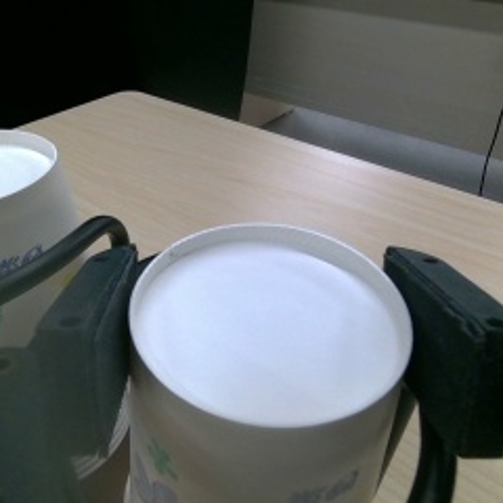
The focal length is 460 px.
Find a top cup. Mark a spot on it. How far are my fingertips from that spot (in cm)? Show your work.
Where the fingertips would meet: at (255, 277), depth ≈ 11.2 cm
Top cup: at (269, 355), depth ≈ 7.7 cm
Ahead = object depth - fingertip depth = 7.7 - 11.2 = -3.5 cm
Right of the fingertips ≈ 0.0 cm
Down from the fingertips ≈ 1.1 cm
Total distance = sqrt(ahead^2 + right^2 + down^2) = sqrt((-3.5)^2 + 0.0^2 + 1.1^2) = 3.7 cm
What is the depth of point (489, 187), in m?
1.350
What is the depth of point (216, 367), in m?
0.075
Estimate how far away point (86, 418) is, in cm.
7.0
